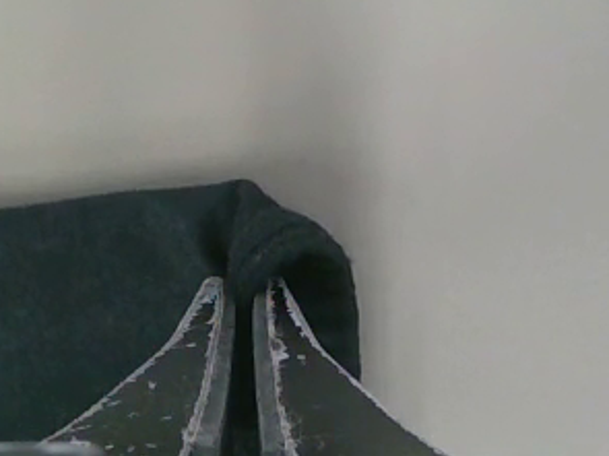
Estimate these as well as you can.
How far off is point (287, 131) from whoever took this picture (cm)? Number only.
16.0
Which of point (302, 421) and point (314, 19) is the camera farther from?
point (314, 19)
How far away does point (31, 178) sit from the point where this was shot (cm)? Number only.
16.0
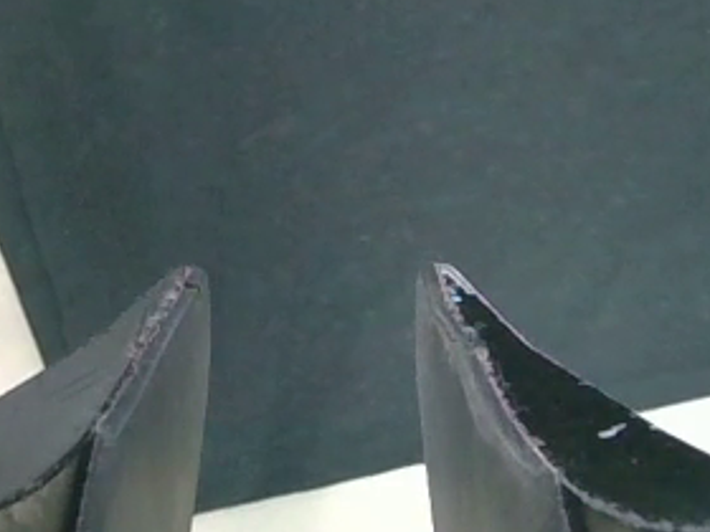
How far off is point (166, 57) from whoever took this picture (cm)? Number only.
25.9
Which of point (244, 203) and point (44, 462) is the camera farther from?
point (244, 203)
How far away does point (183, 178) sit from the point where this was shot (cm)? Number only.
26.8
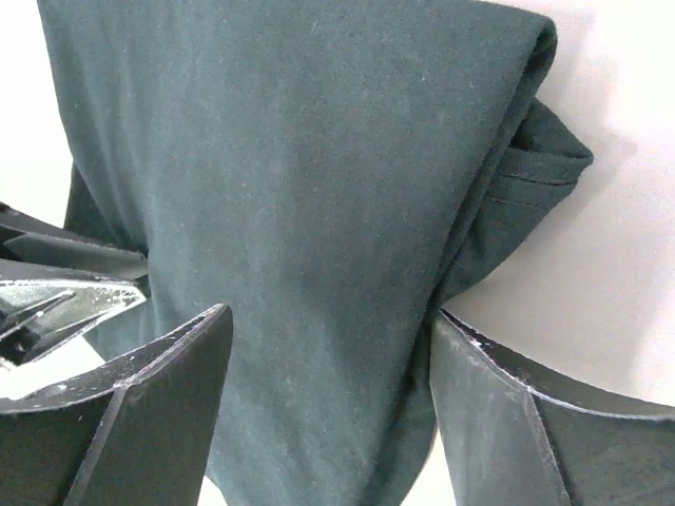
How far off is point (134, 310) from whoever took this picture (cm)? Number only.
25.5
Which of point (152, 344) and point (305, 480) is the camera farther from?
point (305, 480)
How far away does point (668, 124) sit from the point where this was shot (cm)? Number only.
10.2
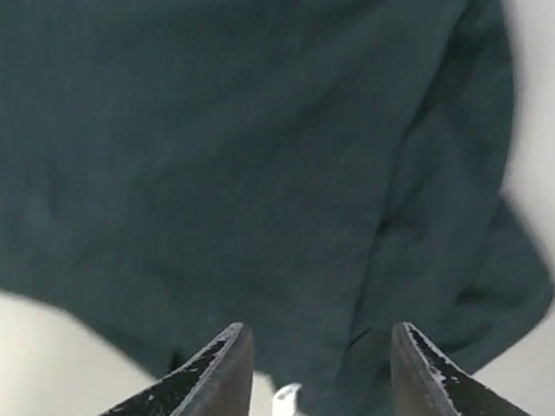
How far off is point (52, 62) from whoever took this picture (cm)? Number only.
27.8
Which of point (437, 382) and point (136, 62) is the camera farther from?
point (136, 62)
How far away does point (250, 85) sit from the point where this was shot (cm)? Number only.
27.0
